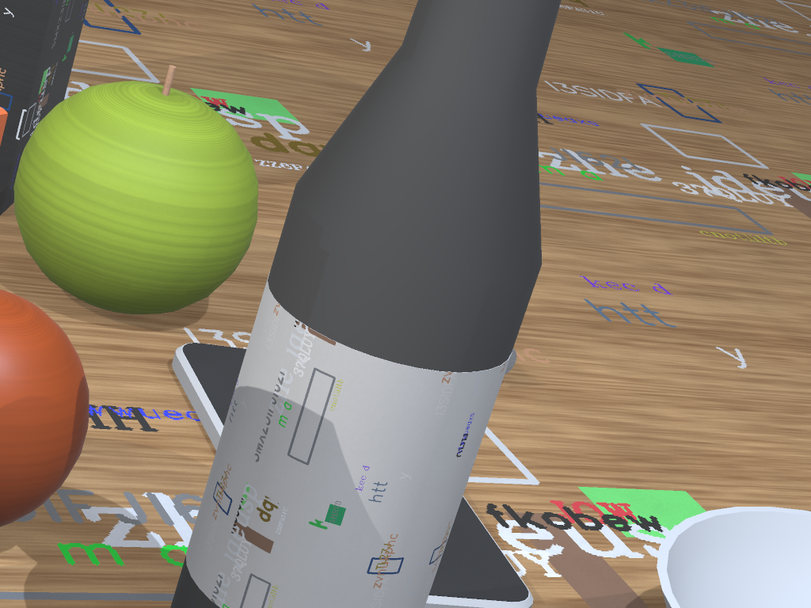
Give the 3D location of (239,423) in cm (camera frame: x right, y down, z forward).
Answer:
(-3.9, 2.8, 51.5)

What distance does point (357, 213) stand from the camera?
485 millimetres

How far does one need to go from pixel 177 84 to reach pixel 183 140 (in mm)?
311

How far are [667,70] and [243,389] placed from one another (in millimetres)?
898

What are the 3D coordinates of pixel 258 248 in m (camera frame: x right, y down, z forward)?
(-0.058, -0.022, 0.868)

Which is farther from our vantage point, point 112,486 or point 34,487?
point 112,486

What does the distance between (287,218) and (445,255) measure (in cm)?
4.3

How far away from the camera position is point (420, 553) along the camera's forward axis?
0.52 m

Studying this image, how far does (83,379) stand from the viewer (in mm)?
590

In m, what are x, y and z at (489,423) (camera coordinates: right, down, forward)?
(0.030, 0.042, 0.775)

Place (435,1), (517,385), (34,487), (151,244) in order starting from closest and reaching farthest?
1. (435,1)
2. (34,487)
3. (151,244)
4. (517,385)

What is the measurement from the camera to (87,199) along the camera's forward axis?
0.72 m

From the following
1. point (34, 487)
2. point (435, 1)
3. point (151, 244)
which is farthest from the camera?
point (151, 244)

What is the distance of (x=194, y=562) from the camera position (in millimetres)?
530

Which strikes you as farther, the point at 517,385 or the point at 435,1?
the point at 517,385

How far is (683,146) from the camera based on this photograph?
1212 millimetres

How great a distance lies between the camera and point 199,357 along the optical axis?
28.84 inches

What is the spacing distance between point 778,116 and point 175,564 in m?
0.81

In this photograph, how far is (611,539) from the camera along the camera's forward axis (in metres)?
0.72

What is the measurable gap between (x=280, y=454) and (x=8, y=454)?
95 millimetres

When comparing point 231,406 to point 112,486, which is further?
point 112,486

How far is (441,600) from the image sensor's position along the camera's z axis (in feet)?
2.06

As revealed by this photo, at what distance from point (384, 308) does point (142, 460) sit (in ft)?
0.67
